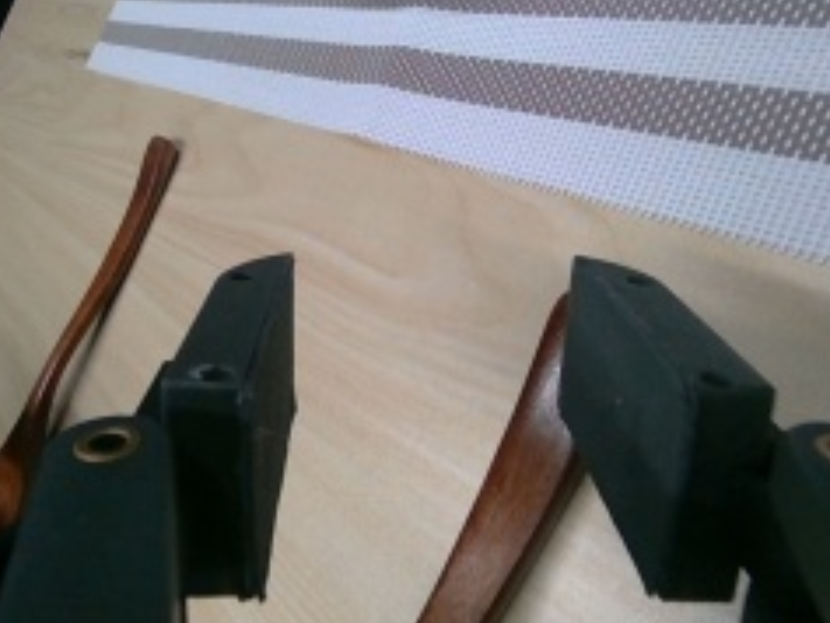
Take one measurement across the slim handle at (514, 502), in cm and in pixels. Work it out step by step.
Physical size: about 1.3 cm
Edge pixels: (480, 487), (550, 518)
Size in pixels = sqrt((550 - 480)^2 + (518 - 487)^2) = 77 px
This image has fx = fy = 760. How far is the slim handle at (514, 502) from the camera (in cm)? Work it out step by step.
Distance from the camera = focal length * physical size / size in pixels = 760 * 1.3 / 77 = 12.8 cm
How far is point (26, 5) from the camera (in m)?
0.50
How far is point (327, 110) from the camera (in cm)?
21.6
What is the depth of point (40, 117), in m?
0.40
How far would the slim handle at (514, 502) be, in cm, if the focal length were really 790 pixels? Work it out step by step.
Distance from the camera = focal length * physical size / size in pixels = 790 * 1.3 / 77 = 13.3 cm
